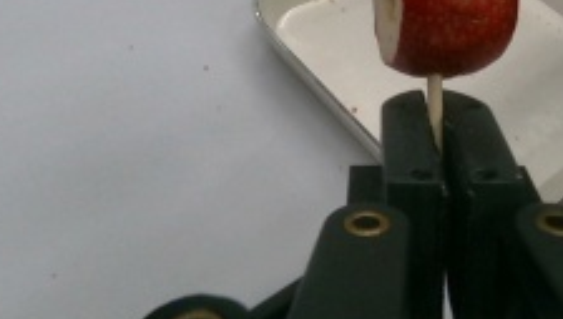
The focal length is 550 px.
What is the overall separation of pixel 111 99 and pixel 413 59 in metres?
0.154

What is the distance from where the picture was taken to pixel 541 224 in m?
0.066

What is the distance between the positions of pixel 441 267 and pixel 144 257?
0.119 metres

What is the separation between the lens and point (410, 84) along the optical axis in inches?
8.61

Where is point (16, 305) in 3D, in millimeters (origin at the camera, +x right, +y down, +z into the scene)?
(-72, 40, 170)

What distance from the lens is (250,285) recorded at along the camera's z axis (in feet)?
0.566

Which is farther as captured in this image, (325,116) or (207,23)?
(207,23)

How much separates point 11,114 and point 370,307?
187 mm

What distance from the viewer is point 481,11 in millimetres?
77

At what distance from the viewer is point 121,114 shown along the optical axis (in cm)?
21.1

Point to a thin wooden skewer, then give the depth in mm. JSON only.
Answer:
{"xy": [438, 111], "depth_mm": 92}

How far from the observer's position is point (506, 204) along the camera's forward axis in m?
0.073

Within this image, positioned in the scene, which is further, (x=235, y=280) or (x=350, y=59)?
(x=350, y=59)

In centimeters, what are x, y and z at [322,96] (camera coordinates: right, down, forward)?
(1.6, -2.3, 19.9)

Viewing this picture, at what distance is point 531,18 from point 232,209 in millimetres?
171

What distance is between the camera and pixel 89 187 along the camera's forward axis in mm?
193

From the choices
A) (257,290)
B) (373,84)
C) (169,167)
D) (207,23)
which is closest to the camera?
(257,290)

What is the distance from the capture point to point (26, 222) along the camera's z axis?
185 millimetres
